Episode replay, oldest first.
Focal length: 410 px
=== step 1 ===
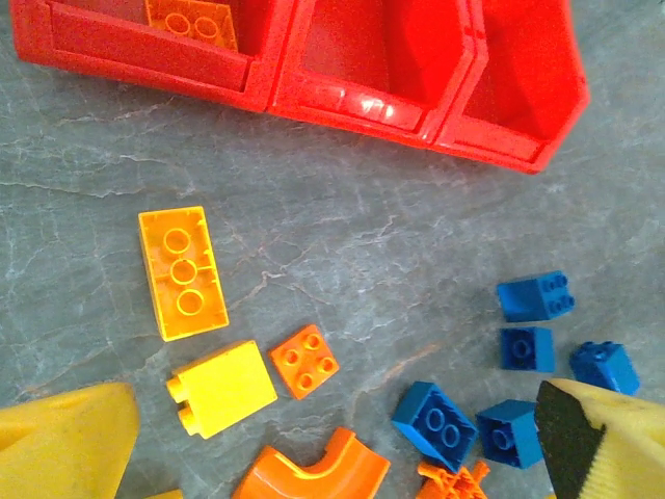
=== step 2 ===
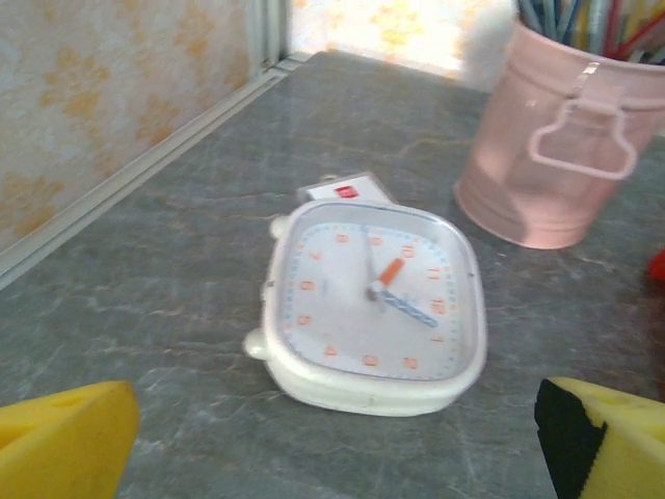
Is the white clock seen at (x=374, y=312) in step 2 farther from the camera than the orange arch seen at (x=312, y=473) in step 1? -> No.
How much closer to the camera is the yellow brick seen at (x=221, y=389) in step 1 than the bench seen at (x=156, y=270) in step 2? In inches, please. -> 1.2 inches.
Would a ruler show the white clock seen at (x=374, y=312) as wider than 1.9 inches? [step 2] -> Yes.
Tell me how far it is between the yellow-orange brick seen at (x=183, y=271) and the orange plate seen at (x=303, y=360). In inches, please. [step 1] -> Roughly 3.3 inches.
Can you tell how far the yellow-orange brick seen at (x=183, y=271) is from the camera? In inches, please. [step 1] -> Roughly 8.1 inches.
